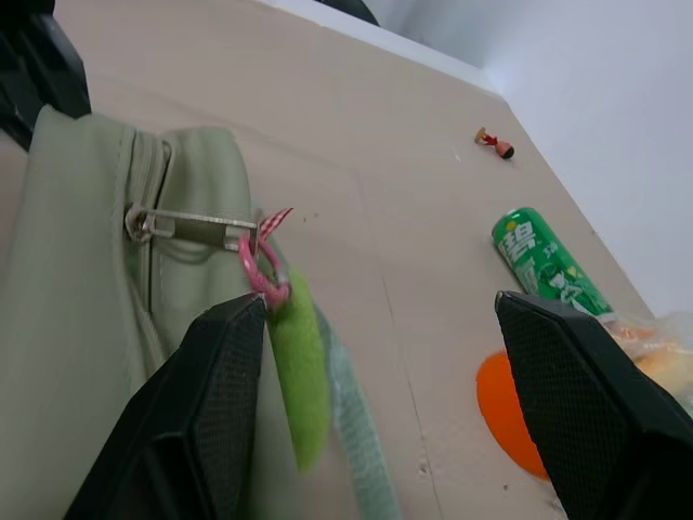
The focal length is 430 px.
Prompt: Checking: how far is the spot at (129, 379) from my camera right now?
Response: About 9.7 centimetres.

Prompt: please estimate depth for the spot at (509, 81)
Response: About 84.8 centimetres.

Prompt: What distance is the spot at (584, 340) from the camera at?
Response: About 7.2 centimetres.

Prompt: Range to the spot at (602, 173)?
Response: About 63.2 centimetres.

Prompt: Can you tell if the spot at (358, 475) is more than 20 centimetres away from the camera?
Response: Yes.

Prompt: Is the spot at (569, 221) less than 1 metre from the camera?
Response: Yes.

